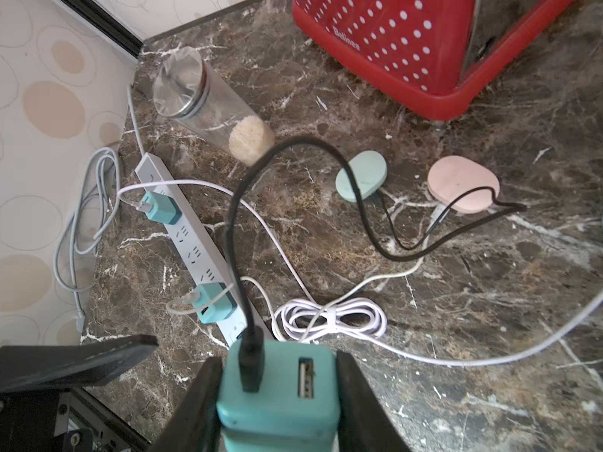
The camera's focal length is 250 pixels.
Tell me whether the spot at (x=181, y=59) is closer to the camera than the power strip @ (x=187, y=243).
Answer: Yep.
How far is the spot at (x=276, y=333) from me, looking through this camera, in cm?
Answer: Approx. 31.6 cm.
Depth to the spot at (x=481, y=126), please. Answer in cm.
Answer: Approx. 27.8 cm.
